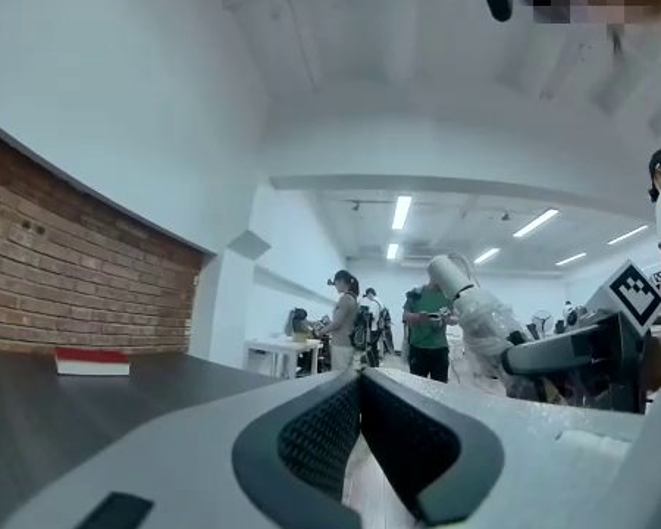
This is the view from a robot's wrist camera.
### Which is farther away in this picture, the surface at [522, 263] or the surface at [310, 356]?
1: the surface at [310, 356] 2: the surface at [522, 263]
2

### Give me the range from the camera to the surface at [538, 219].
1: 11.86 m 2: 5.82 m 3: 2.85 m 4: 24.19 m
3

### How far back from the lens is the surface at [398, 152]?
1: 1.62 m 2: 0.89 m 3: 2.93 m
1

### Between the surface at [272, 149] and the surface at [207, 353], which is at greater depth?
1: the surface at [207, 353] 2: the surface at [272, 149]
2

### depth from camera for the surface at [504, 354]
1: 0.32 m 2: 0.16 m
2

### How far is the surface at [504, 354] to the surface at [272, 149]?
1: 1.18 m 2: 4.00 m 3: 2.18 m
3

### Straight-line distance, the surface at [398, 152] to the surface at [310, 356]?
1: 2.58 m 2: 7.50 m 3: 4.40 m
1

